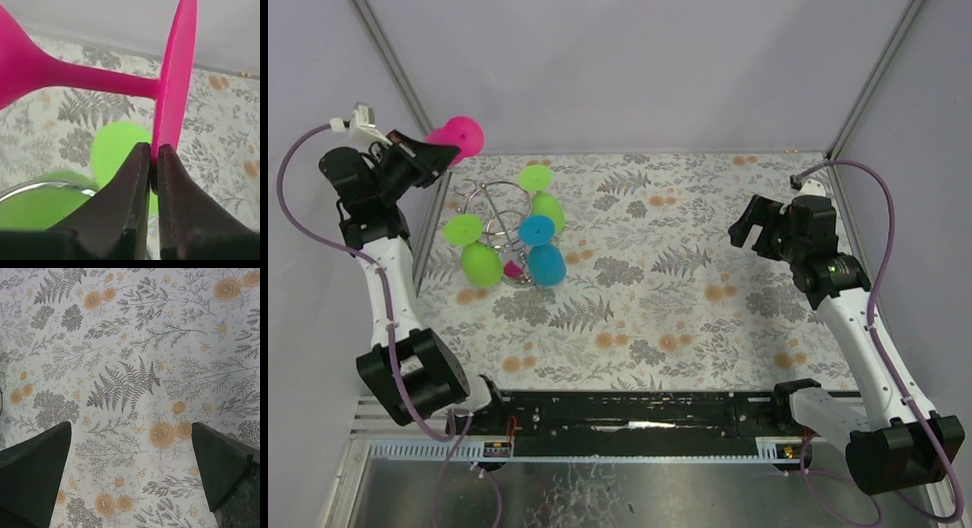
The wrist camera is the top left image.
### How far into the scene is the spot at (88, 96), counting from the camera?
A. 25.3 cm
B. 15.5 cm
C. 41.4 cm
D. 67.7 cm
D.

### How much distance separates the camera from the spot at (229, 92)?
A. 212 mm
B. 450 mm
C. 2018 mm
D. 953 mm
D.

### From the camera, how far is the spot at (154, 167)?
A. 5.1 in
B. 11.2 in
A.

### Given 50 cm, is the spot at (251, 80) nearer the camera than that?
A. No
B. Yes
A.

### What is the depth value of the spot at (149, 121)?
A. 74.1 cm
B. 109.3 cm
A.

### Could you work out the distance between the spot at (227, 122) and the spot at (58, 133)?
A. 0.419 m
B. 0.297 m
A.

